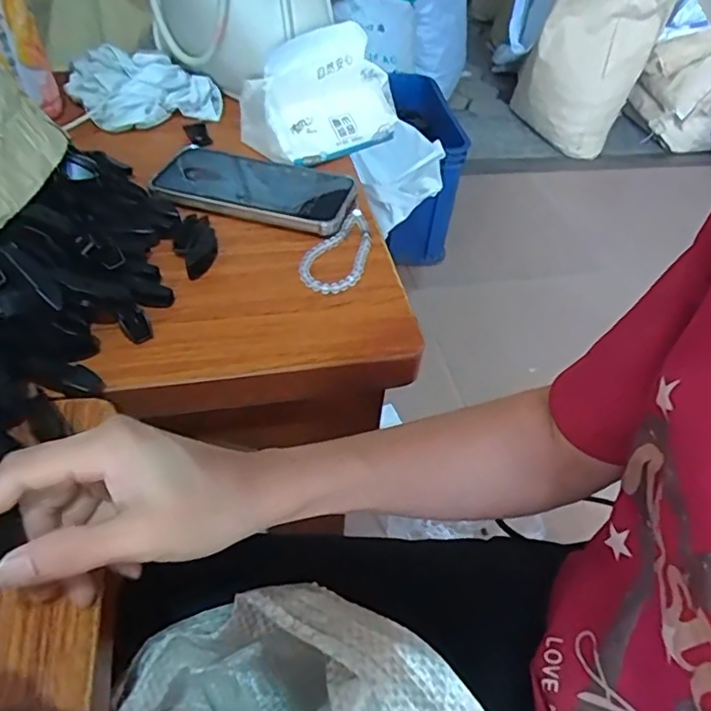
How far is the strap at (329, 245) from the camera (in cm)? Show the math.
Endpoints: (302, 282), (367, 223)
True size ≈ 7.1 cm
Size in pixels = sqrt((367 - 302)^2 + (282 - 223)^2) = 88 px
Focal length ≈ 590 px
Distance = focal length * true size / size in pixels = 590 * 7.1 / 88 = 47.6 cm
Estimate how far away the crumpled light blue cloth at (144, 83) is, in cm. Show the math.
Endpoints: (64, 85), (223, 109)
True size ≈ 17.3 cm
Size in pixels = sqrt((223 - 64)^2 + (109 - 85)^2) = 161 px
Distance = focal length * true size / size in pixels = 590 * 17.3 / 161 = 63.4 cm
